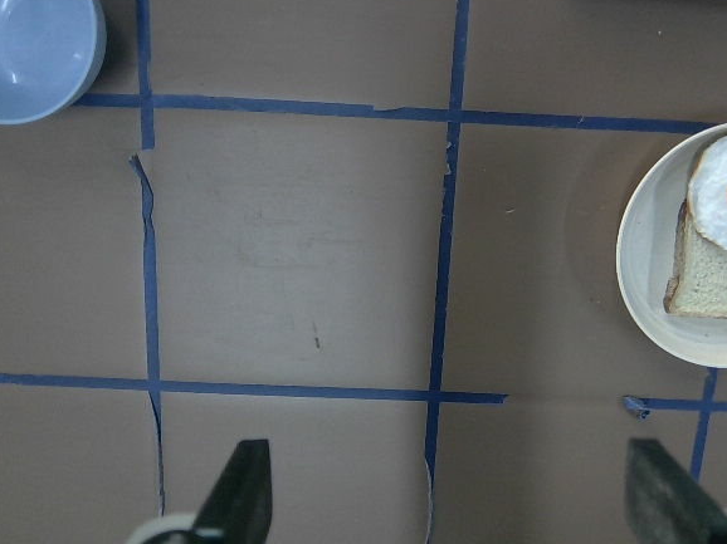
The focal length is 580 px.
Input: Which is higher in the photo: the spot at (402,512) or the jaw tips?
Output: The jaw tips.
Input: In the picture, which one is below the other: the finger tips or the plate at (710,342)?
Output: The finger tips.
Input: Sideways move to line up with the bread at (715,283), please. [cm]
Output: Right: 24.6 centimeters.
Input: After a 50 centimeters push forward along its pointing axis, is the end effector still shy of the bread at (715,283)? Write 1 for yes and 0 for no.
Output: 0
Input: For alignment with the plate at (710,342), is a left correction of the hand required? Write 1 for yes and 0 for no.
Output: 0
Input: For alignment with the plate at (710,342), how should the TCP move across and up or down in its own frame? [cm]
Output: Right: 25.3 centimeters and down: 6.1 centimeters.
